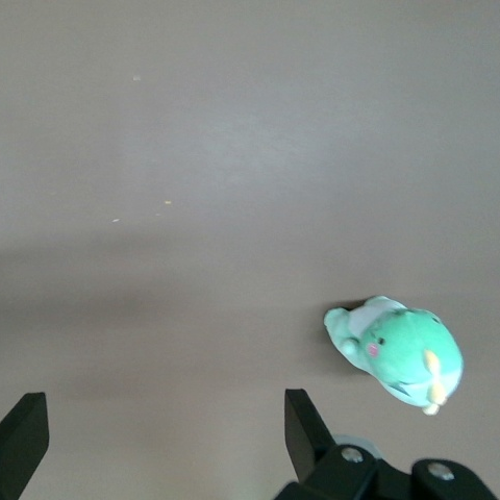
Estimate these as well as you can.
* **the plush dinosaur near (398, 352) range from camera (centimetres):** 44.3
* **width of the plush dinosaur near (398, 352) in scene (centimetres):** 9.7
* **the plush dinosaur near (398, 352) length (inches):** 6.0
